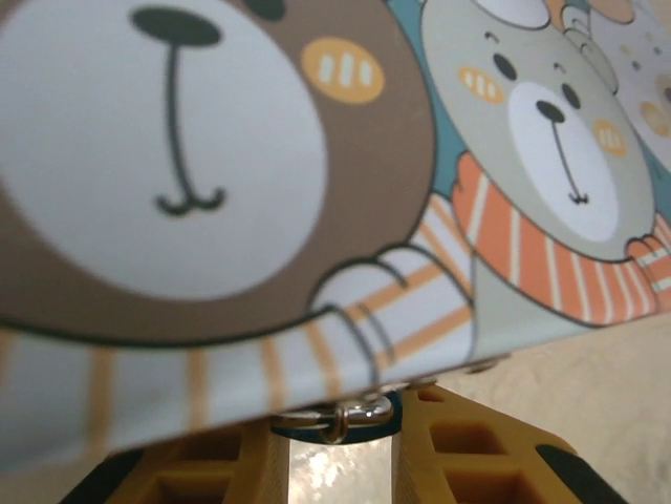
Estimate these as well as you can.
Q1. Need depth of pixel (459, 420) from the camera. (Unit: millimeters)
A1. 70 mm, roughly.

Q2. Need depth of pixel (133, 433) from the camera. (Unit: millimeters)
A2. 37 mm, roughly.

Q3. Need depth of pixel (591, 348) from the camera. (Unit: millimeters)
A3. 209 mm, roughly.

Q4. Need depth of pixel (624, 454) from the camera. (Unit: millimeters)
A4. 209 mm, roughly.

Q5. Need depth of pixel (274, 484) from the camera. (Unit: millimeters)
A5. 59 mm, roughly.

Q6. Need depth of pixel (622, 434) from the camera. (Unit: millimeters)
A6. 211 mm, roughly.

